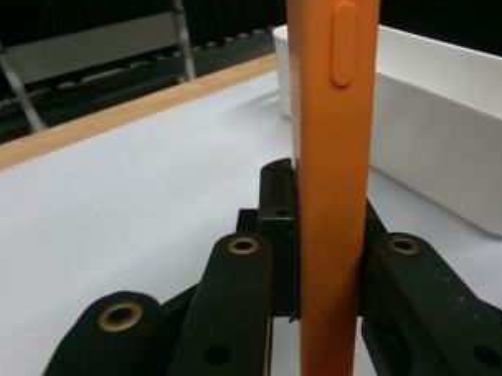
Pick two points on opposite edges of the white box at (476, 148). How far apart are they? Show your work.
True size ≈ 13.3 cm
Edge pixels: (460, 214), (501, 57)
Apparent size = √((501 - 460)² + (214 - 57)²) = 162 px
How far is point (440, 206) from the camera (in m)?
0.293
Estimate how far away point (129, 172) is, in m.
0.345
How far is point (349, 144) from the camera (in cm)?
6.9
